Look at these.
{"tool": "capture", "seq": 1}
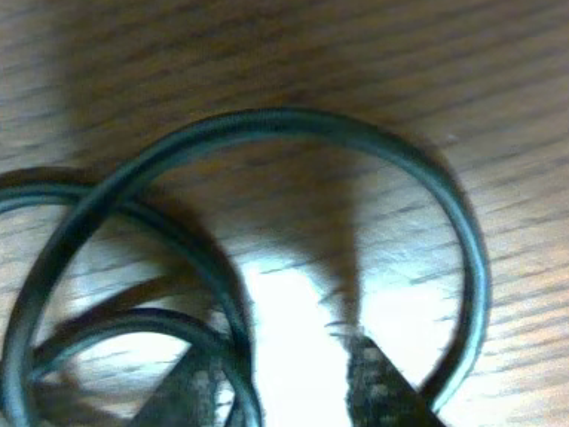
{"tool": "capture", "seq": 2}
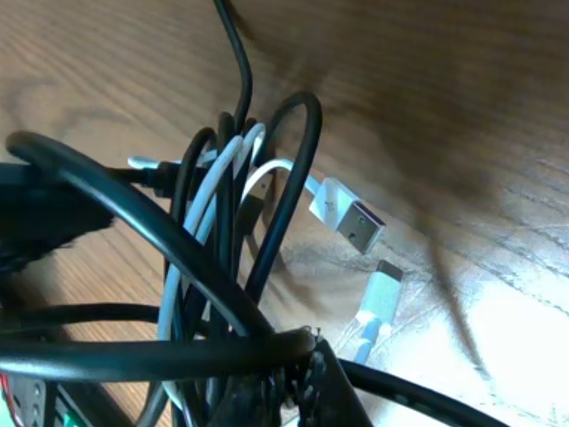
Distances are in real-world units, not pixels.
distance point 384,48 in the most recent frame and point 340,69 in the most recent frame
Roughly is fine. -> ~0.02 metres
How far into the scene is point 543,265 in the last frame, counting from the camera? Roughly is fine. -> Looks like 0.15 metres.
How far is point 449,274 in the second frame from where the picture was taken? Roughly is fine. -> Around 0.17 metres.
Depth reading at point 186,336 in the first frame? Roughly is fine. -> Around 0.09 metres.
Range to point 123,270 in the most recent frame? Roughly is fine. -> I'd say 0.31 metres.
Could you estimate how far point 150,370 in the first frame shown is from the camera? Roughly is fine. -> 0.10 metres, roughly.
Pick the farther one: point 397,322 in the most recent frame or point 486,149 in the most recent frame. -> Point 397,322 in the most recent frame is the farther one.
